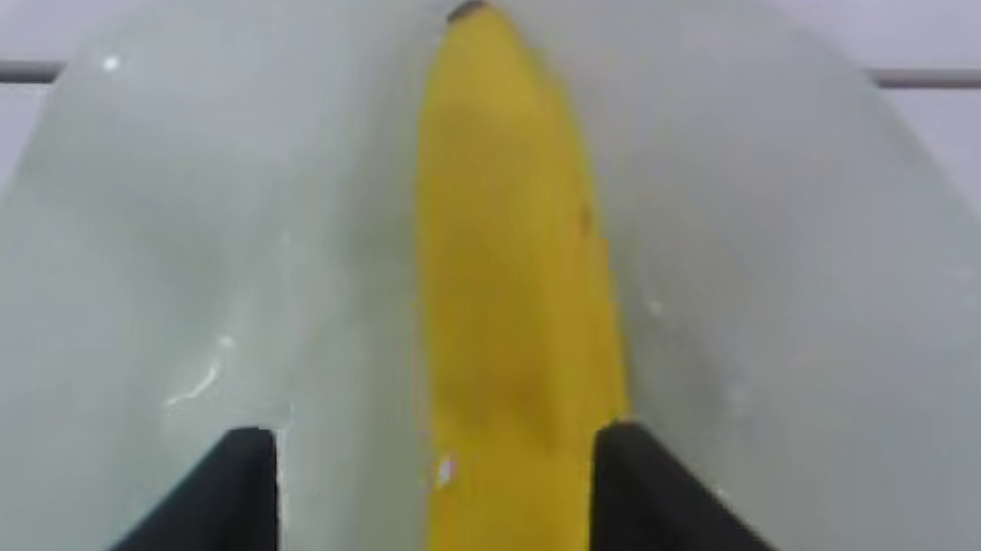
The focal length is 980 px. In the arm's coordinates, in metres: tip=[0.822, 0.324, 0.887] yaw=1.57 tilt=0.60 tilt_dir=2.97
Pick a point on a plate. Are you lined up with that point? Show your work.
Plate: pixel (102, 392)
Spot straight below the gripper: (380, 479)
Offset right in the picture ≈ -0.062 m
Offset up in the picture ≈ 0.019 m
Picture right, in the arm's axes = (cos(yaw), sin(yaw)) = (cos(1.57), sin(1.57)) = (0.001, 1.000)
Picture up, in the arm's axes = (-sin(yaw), cos(yaw)) = (-1.000, 0.001)
Move = offset right × picture right + offset up × picture up = -0.062 × (0.001, 1.000) + 0.019 × (-1.000, 0.001) = (-0.019, -0.062) m
Goal = tip + move = (0.822, 0.324) + (-0.019, -0.062) = (0.803, 0.262) m
Length of the move = √((-0.019)² + (-0.062)²) = 0.065 m
Lined up (within 0.02 m)? 0.065 ≥ 0.02, so no
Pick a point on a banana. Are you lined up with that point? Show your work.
Banana: pixel (516, 392)
Spot straight below the gripper: (380, 479)
Offset right in the picture ≈ 0.023 m
Offset up in the picture ≈ 0.017 m
Picture right, in the arm's axes = (cos(yaw), sin(yaw)) = (cos(1.57), sin(1.57)) = (0.001, 1.000)
Picture up, in the arm's axes = (-sin(yaw), cos(yaw)) = (-1.000, 0.001)
Move = offset right × picture right + offset up × picture up = 0.023 × (0.001, 1.000) + 0.017 × (-1.000, 0.001) = (-0.017, 0.023) m
Goal = tip + move = (0.822, 0.324) + (-0.017, 0.023) = (0.805, 0.347) m
Length of the move = √((-0.017)² + 0.023²) = 0.029 m
Lined up (within 0.02 m)? 0.029 ≥ 0.02, so no
